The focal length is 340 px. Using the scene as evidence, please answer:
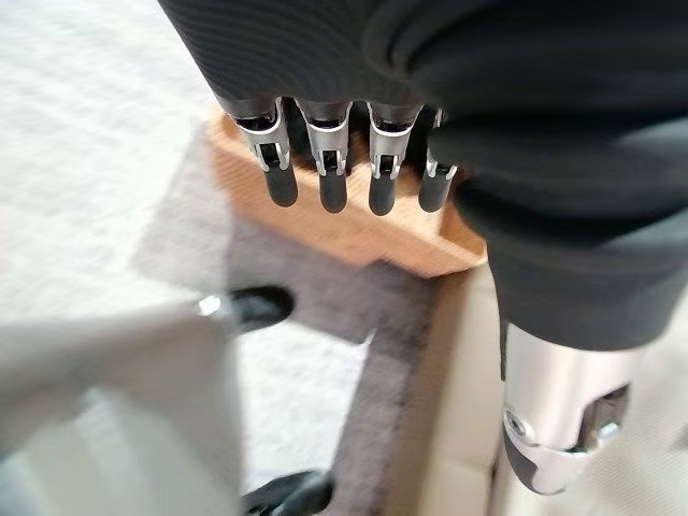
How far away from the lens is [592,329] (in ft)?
0.185

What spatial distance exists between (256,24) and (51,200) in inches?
23.36

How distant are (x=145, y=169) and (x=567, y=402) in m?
0.624

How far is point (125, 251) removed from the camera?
1.647ft

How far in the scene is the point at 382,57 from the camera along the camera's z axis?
0.203 ft

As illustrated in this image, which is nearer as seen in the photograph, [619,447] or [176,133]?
[619,447]

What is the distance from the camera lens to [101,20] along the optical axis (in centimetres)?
54.7

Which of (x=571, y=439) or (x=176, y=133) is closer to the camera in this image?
(x=571, y=439)

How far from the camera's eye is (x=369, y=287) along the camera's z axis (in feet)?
2.037

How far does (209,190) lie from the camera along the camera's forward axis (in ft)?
1.825

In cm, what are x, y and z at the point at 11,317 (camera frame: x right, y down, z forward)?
(-45.3, 5.2, 44.4)

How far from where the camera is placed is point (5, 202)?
0.463 metres

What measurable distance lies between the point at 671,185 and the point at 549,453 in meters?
0.061

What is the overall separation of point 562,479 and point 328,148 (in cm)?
13.9

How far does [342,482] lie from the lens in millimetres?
549

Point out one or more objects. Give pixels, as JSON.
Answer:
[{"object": "basket", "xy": [366, 230]}]

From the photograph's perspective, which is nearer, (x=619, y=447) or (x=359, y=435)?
(x=619, y=447)

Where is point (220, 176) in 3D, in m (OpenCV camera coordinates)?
(-0.162, -0.126, 0.415)
